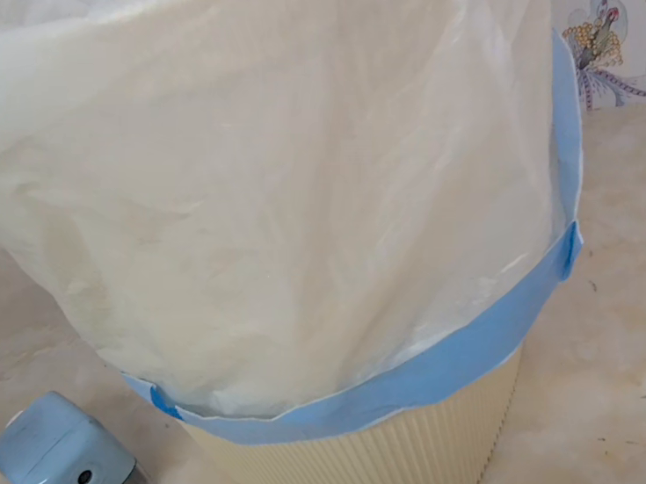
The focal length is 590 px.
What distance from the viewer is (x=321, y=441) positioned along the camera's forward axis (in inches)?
10.64

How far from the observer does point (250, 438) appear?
0.270 metres

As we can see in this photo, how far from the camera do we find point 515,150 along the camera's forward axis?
0.636ft

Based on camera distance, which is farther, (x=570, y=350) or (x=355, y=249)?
(x=570, y=350)

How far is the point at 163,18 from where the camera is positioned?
0.145 m

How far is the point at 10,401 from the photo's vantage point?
53.3 centimetres

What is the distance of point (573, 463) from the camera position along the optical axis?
33.3cm

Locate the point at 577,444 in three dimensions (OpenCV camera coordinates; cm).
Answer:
(15.7, 11.6, 34.1)

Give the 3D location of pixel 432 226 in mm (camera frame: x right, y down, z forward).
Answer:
(37, -5, 191)

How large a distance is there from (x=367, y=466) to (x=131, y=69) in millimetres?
200

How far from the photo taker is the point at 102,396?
1.649 feet

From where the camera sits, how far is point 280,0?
14.5 cm

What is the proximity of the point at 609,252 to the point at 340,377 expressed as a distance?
0.317 m

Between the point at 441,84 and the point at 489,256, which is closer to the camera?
the point at 441,84

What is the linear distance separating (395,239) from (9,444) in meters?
0.310

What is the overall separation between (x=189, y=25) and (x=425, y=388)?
145mm

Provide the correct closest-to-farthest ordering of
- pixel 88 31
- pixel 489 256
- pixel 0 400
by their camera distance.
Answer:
pixel 88 31
pixel 489 256
pixel 0 400

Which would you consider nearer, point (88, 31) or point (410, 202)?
point (88, 31)

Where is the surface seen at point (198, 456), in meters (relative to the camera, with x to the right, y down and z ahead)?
(-0.087, 0.145, 0.427)

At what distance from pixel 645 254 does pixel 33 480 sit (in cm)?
43.9

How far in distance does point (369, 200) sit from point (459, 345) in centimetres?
6.8

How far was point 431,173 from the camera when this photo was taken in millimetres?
184

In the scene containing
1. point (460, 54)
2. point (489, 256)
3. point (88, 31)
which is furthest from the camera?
point (489, 256)
